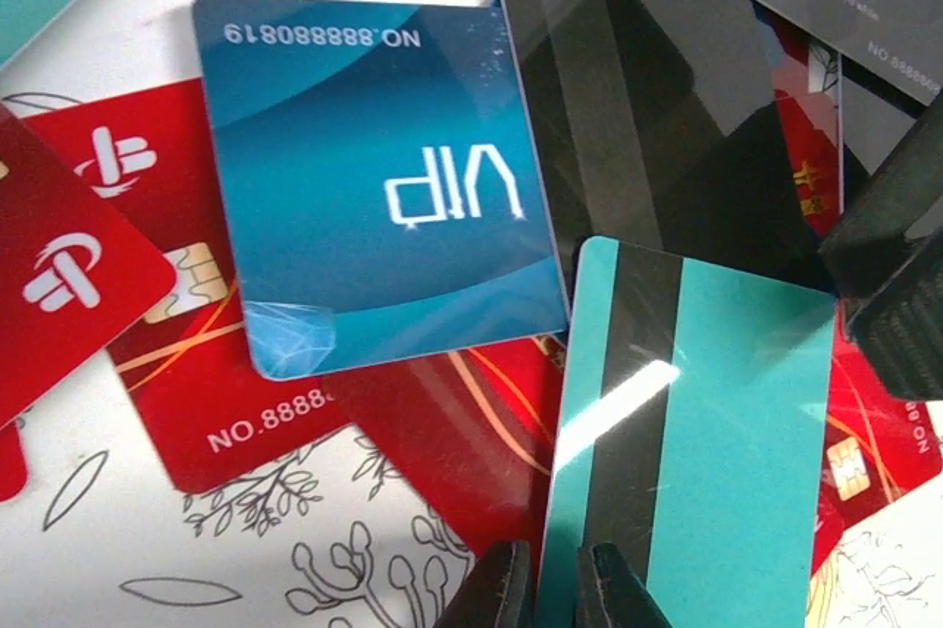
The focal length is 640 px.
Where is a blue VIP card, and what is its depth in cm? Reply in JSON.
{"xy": [391, 232], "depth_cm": 9.2}
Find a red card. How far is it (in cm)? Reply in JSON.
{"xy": [40, 276], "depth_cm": 7.9}
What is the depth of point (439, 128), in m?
0.097
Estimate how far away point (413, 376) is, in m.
0.095
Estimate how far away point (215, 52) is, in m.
0.088
